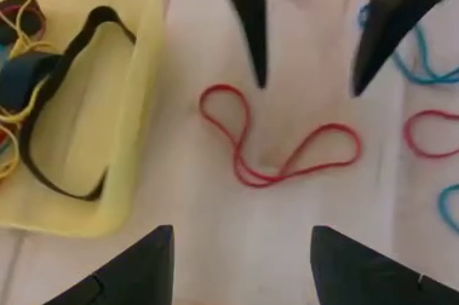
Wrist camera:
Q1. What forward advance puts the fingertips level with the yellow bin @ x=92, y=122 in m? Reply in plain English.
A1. In the pointing direction, the distance still to close between the jaws and the yellow bin is 0.177 m.

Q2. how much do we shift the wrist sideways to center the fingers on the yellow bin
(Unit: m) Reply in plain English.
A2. To be in line with the yellow bin, the fingertips should slide 0.093 m left.

